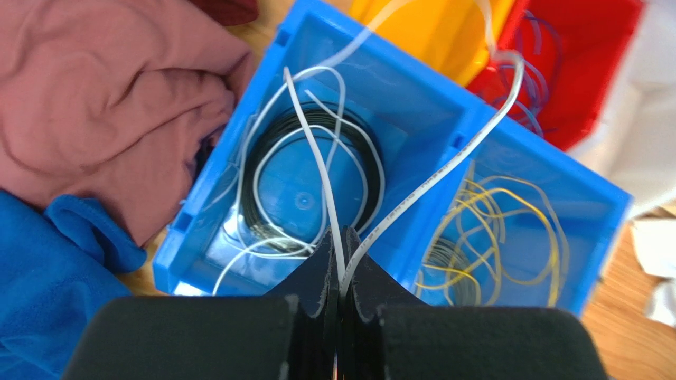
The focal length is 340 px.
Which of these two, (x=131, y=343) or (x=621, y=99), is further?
(x=621, y=99)

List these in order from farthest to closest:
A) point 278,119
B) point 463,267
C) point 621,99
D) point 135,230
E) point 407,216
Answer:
point 621,99 > point 463,267 > point 278,119 > point 135,230 > point 407,216

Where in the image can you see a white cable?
[317, 157]

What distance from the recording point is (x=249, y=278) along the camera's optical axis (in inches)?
12.90

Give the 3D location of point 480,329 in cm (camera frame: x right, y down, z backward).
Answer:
(1.3, 1.2, -3.1)

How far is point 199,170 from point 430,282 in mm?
250

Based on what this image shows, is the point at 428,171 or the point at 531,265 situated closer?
the point at 428,171

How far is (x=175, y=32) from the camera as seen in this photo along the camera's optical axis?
0.26m

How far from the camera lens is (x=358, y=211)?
0.35 metres

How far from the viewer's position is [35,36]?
0.821ft

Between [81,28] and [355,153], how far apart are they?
9.54 inches

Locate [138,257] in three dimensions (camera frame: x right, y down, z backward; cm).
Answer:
(-17.3, 5.4, -28.8)

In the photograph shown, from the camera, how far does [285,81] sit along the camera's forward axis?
247 millimetres

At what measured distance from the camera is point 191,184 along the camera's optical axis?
26.4 cm

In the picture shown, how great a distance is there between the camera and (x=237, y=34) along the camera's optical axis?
32.0cm

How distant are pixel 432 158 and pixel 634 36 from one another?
9.49 inches

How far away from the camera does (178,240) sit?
0.21 m

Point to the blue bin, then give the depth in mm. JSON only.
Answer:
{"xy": [429, 103], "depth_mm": 268}

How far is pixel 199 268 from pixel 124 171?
0.10m
